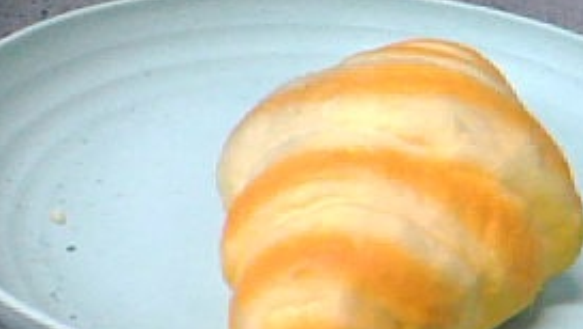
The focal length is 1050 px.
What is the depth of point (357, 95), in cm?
22.2
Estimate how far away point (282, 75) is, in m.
0.329
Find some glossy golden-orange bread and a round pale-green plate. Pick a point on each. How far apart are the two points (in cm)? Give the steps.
Glossy golden-orange bread: pixel (396, 212), depth ≈ 20.4 cm
Round pale-green plate: pixel (48, 169), depth ≈ 27.0 cm
Gap in the image plane ≈ 9.0 cm
Depth gap = 27.0 − 20.4 = 6.6 cm
Total distance = √(gap in the image plane² + depth gap²) = √(9.0² + 6.6²) = 11.2 cm
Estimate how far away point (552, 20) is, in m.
0.410
